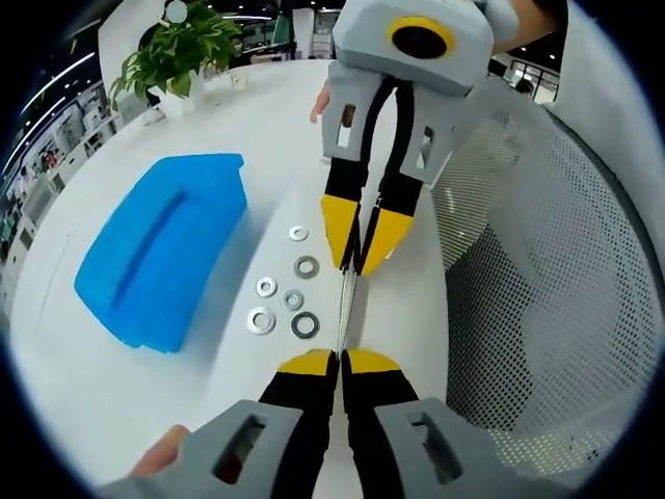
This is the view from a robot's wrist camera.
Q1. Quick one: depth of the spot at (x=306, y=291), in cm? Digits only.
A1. 15.3

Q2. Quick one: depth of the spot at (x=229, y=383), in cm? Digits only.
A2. 11.0

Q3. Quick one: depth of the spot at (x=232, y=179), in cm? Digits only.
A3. 15.8

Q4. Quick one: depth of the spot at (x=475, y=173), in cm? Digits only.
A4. 21.6

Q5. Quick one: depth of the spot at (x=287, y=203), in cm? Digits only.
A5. 20.3

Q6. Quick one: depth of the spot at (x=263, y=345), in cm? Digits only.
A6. 12.8

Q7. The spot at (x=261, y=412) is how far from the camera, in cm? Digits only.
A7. 5.0

